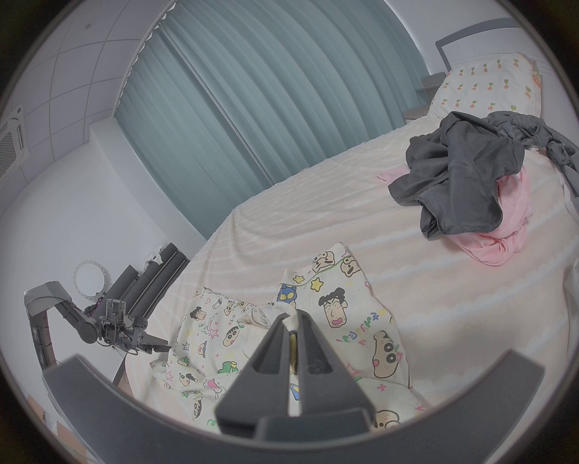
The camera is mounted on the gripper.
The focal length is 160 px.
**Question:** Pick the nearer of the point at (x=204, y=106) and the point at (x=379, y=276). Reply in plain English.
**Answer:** It looks like the point at (x=379, y=276) is nearer.

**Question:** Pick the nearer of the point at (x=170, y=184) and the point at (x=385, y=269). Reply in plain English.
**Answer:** It looks like the point at (x=385, y=269) is nearer.

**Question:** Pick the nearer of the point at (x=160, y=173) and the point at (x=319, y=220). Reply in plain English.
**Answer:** It looks like the point at (x=319, y=220) is nearer.

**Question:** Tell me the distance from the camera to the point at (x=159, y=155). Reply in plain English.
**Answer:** I'd say 1.558 m.

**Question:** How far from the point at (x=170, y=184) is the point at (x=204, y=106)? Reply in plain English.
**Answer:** They're about 1.207 m apart.

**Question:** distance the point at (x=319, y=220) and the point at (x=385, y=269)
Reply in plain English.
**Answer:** The distance is about 0.248 m.

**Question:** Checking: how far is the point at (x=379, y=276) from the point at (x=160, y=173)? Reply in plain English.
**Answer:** They're about 2.623 m apart.

